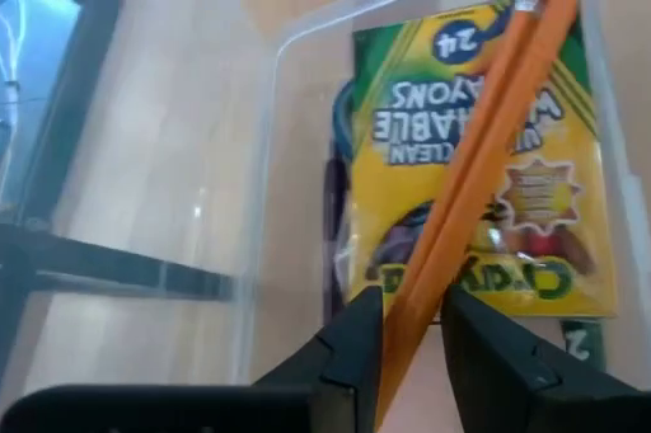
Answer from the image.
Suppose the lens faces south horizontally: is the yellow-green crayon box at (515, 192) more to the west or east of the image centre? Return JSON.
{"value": "west"}
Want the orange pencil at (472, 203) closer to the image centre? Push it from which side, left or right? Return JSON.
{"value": "right"}
